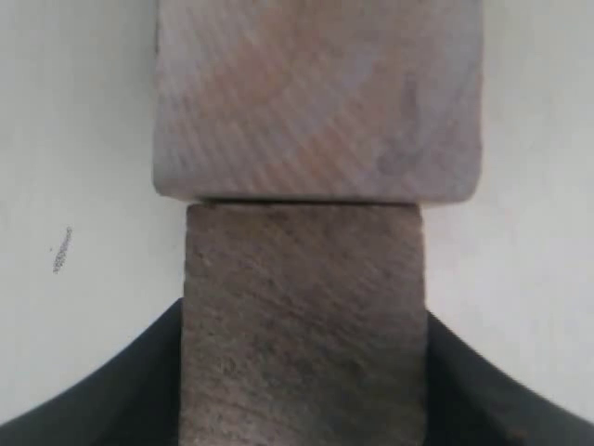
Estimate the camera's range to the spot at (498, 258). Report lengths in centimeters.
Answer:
13.6 centimeters
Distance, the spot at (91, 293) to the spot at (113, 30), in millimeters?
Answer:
75 millimeters
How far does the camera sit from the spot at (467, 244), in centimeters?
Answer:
13.5 centimeters
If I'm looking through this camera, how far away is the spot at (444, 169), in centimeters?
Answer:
7.1 centimeters
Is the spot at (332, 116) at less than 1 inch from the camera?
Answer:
no
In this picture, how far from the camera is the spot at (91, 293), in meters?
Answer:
0.129 meters
